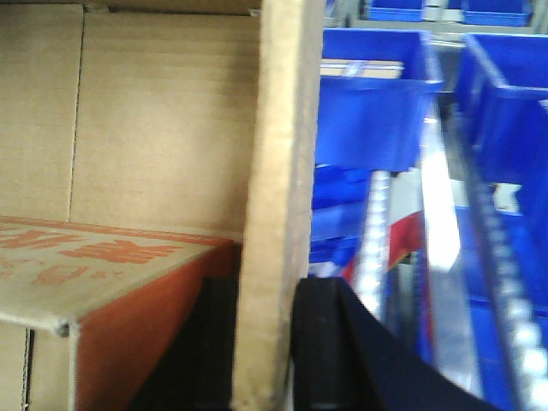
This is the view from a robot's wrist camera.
### camera to the tan cardboard wall at 276,171 distance pls
Roughly is fine. Don't use digits.
eight centimetres

### From the camera's point of view, which is nearer: the surface at 266,353 or the surface at 13,329?
the surface at 266,353

### Give me the depth of the surface at 291,247. Roughly is fine. Don't use digits.
nine centimetres

